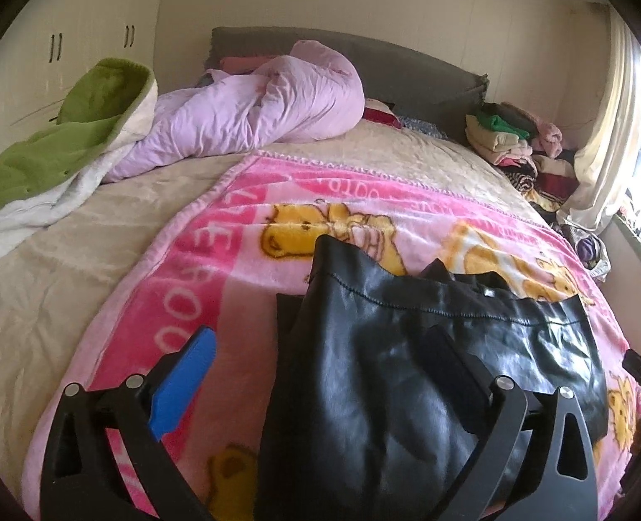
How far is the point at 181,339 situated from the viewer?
199 millimetres

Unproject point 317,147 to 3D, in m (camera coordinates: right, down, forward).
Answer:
(-0.009, -0.345, 0.737)

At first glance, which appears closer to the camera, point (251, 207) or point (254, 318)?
point (254, 318)

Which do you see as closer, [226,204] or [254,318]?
[254,318]

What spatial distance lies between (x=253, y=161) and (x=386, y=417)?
538 millimetres

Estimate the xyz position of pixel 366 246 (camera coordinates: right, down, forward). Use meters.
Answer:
(0.064, -0.019, 0.351)

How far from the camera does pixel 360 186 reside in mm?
493

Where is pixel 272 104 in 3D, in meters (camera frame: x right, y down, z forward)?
(-0.129, -0.420, 0.597)

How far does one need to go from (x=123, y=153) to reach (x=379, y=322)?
0.588 meters

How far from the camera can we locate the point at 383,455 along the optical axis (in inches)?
4.97

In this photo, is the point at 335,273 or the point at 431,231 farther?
the point at 431,231

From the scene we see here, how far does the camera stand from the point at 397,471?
0.389ft

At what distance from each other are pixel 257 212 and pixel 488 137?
5.348 feet

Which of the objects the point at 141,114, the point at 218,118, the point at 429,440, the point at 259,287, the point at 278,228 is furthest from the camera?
the point at 218,118

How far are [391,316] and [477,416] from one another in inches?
5.83

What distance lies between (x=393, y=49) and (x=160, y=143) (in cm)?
175.1

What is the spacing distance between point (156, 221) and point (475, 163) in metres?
1.376

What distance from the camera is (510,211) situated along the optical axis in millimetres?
670

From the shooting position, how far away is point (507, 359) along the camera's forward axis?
185 mm

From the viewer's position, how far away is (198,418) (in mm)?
155

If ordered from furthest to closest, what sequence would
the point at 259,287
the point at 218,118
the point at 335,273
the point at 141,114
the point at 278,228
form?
the point at 218,118, the point at 141,114, the point at 278,228, the point at 259,287, the point at 335,273

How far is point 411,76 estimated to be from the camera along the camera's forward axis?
138.9 centimetres

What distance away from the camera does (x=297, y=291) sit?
0.898 ft
